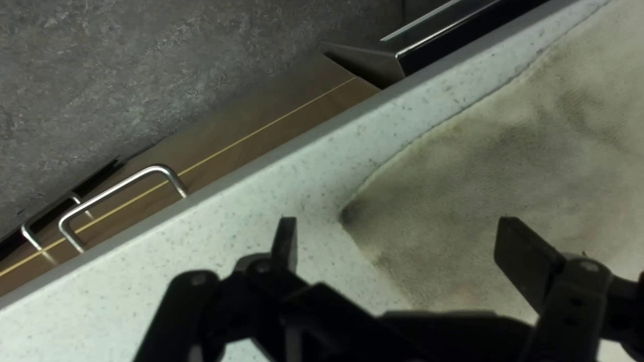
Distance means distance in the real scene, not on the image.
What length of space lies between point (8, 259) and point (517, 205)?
57.7 centimetres

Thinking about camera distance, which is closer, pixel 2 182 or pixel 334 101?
pixel 334 101

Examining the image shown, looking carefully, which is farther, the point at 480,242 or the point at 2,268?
the point at 2,268

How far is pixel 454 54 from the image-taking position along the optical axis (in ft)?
0.612

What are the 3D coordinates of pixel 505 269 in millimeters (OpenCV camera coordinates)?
(74, 36, 151)

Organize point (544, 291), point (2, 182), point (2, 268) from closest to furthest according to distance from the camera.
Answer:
point (544, 291) → point (2, 268) → point (2, 182)

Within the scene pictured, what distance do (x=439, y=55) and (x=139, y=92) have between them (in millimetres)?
1020

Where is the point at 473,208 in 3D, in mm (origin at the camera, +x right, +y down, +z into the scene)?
(80, 14, 196)

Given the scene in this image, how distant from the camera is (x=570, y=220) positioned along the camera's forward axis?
0.666ft

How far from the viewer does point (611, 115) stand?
0.599 feet

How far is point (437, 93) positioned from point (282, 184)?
0.087 m

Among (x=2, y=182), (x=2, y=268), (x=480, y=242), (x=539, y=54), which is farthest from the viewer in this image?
(x=2, y=182)

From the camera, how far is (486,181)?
0.190 metres

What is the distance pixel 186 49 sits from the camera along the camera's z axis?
100.6cm

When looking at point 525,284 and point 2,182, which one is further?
point 2,182

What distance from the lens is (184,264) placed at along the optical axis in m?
0.199

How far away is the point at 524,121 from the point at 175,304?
6.74 inches

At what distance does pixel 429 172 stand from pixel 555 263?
74 millimetres

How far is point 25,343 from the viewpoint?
0.682 feet

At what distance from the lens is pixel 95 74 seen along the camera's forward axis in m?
1.017

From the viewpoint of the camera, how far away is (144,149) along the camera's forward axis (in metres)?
1.097

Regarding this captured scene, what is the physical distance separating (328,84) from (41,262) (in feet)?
1.169

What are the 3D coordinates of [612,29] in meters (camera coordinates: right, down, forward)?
(0.131, -0.069, 0.168)
